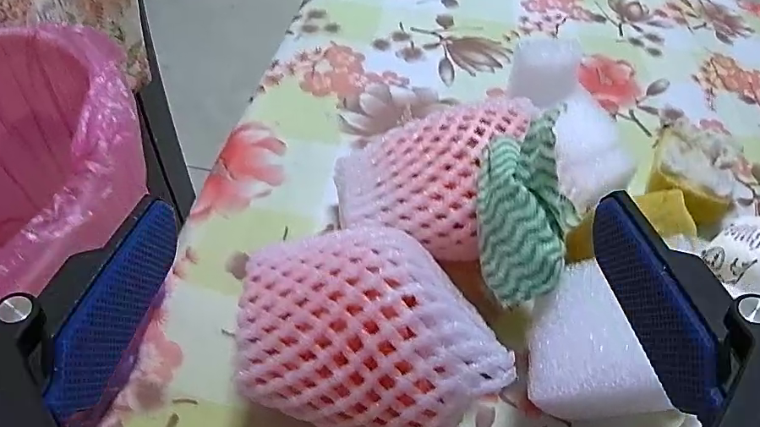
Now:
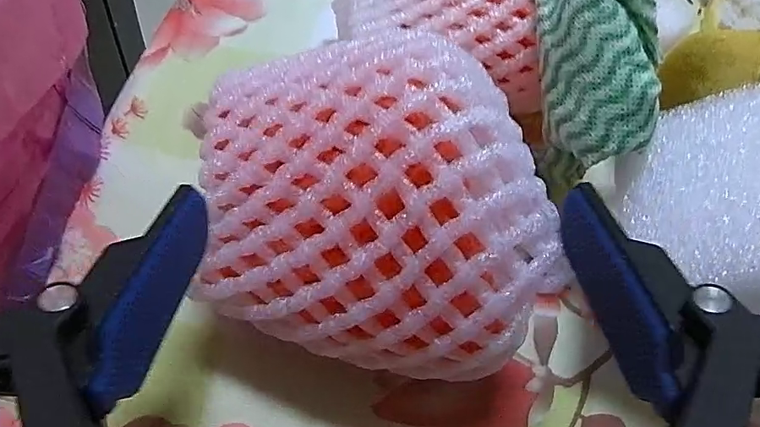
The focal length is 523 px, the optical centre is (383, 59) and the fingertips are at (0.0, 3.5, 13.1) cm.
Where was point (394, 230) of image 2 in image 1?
[358, 358]
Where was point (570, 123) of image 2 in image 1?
[493, 277]
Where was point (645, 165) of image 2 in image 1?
[553, 303]
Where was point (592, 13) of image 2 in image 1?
[509, 203]
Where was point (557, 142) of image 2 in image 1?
[489, 286]
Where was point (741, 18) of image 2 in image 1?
[685, 153]
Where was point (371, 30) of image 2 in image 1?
[358, 215]
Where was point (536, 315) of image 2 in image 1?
[478, 406]
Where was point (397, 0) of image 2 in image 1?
[378, 188]
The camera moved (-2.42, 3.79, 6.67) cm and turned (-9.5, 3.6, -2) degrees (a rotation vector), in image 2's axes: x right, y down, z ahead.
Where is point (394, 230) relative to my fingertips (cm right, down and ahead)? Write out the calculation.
Same point in image 1: (358, 358)
Lens distortion: too large to triangulate
Estimated depth: about 10.0 cm
Right of the camera = (x - centre x) * depth / focal length = (394 - 383) * 10.0 / 523 = 0.2 cm
Down from the camera = (y - centre y) * depth / focal length = (230 - 59) * 10.0 / 523 = 3.3 cm
Offset = (right, down, depth) - fingertips = (0.2, 3.3, 10.0) - (0.0, 3.5, 13.1) = (0.2, -0.2, -3.1) cm
Is that point where the fingertips would close? maybe
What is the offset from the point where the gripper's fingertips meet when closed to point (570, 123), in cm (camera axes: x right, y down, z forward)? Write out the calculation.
Same point in image 1: (493, 277)
Lens distortion: large, but it has little effect on this depth
Without the rotation = (493, 277) rotated by (9.5, -3.6, 2) degrees = (448, 182)
Shift in x = 448 - 570 = -122 px
Pixels from centre = 448 - 383 = 65 px
Depth = (focal length * move right - pixels from centre * move ahead) / shift = (523 * (-2.42) - 65 * 6.67) / (-122) = (-1265.66 - 433.55) / (-122) = -1699.21 / (-122) = 13.9 cm
Right of the camera: about 5.2 cm
Down from the camera: about 1.8 cm
Offset = (right, down, depth) - fingertips = (5.2, 1.8, 13.9) - (0.0, 3.5, 13.1) = (5.2, -1.7, 0.8) cm
Is that point where the fingertips would close? no
